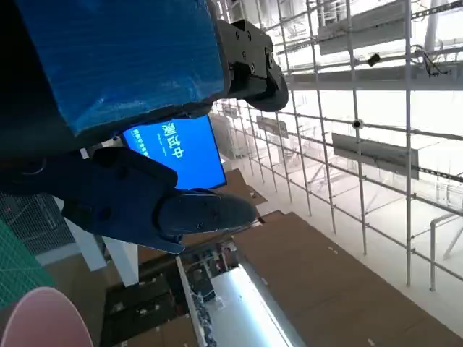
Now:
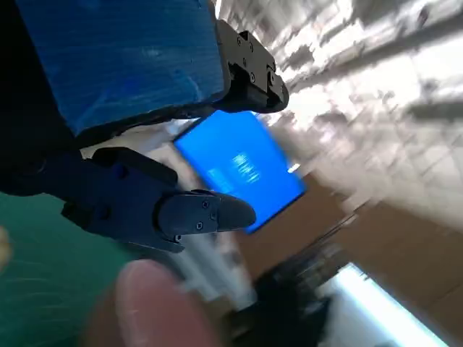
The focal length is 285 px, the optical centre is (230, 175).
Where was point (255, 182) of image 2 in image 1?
[181, 158]
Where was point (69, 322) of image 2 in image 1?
out of view
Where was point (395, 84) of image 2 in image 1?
[335, 111]
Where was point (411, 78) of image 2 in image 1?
[349, 109]
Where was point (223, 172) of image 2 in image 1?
[151, 137]
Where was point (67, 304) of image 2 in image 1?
out of view
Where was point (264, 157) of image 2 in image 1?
[199, 135]
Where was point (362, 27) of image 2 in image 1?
[323, 48]
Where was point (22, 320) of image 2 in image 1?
out of view
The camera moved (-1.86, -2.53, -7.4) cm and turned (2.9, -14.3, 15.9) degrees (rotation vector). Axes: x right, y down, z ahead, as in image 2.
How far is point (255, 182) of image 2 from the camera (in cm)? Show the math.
In image 1: (181, 158)
Lens distortion: small
Without the rotation = (181, 158) rotated by (-2.9, 14.3, -15.9) degrees = (251, 177)
Shift in y = 177 − 182 = -5 px, too small to triangulate
Depth by eye ≈ 123.2 cm
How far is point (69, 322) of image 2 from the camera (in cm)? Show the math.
In image 1: out of view, so can't triangulate
Depth by eye ≈ 31.5 cm
